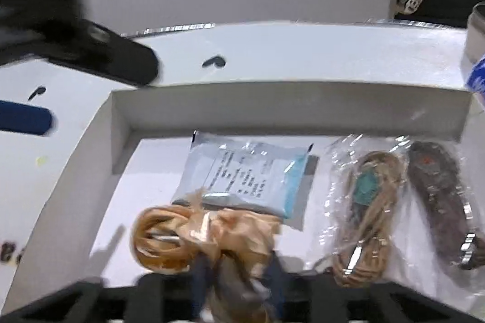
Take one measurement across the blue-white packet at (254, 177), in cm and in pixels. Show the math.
Physical size: about 9.4 cm
Edges: (184, 167), (299, 184)
Size in the image = sqrt((299 - 184)^2 + (184 - 167)^2) = 116 px
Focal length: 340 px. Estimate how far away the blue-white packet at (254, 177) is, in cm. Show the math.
Depth = focal length * physical size / size in the image = 340 * 9.4 / 116 = 27.6 cm
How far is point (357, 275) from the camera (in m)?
0.181
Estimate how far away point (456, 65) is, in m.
0.326
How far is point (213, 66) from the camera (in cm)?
37.1
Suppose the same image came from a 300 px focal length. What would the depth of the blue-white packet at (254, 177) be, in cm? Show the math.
Depth = focal length * physical size / size in the image = 300 * 9.4 / 116 = 24.3 cm
